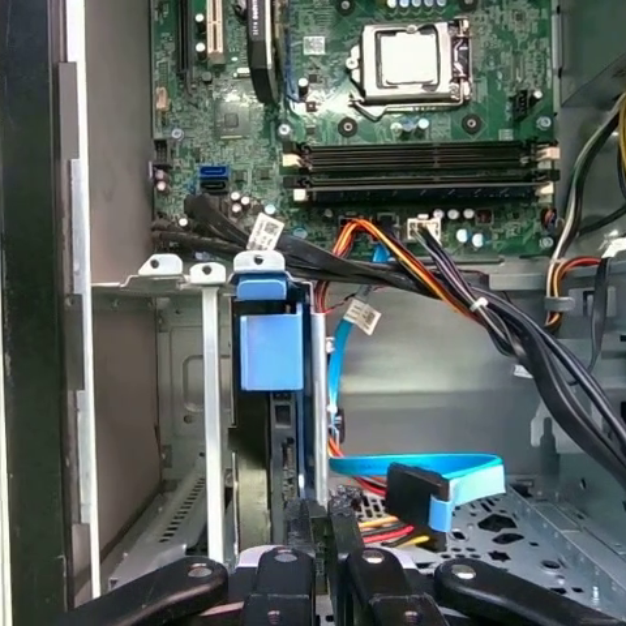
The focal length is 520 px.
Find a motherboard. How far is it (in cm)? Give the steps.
Location: (316, 114)
Edge pixels: (154, 129), (553, 129)
Apparent span = 553 - 154 = 399 px
Physical span ≈ 24.4 cm
Depth = focal length · physical span / apparent span = 520 · 24.4 / 399 = 31.8 cm
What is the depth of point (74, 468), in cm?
16.9
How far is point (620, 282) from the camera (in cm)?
24.6
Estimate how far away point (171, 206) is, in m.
0.32
